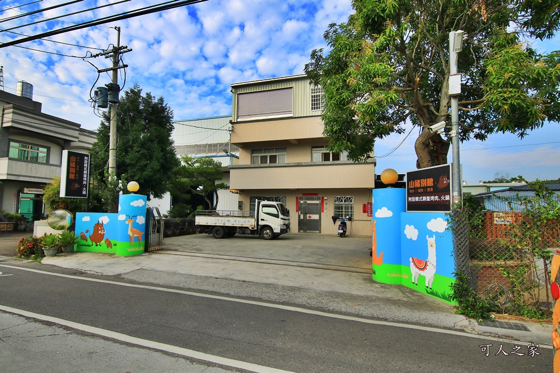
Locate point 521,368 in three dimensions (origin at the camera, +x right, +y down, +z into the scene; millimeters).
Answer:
(2866, 2162, 3619)

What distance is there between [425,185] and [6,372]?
7.44m

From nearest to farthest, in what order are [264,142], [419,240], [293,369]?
[293,369] → [419,240] → [264,142]

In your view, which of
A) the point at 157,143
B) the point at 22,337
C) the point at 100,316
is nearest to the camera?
the point at 22,337

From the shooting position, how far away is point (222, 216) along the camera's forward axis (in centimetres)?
1756

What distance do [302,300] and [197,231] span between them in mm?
15524

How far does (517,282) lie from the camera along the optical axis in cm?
536

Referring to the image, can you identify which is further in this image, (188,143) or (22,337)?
(188,143)

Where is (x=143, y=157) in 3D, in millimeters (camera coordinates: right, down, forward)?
(-7272, -1545, 16250)

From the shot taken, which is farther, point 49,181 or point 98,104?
point 49,181

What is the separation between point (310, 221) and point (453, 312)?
1579cm

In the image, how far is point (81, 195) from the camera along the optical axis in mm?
12836

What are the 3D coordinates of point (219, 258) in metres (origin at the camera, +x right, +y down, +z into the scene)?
(-2.18, 2.58, 10.90)

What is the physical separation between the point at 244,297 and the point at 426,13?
9.12m

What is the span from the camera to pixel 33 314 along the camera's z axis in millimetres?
5180

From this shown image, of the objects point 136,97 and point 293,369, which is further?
point 136,97

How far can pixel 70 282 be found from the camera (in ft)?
24.7

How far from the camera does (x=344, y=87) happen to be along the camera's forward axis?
912 cm

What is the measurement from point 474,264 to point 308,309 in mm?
3392

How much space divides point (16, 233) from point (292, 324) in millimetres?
22243

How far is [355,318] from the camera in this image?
5324 millimetres

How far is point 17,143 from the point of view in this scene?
73.5ft

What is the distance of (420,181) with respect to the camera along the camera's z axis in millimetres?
7031
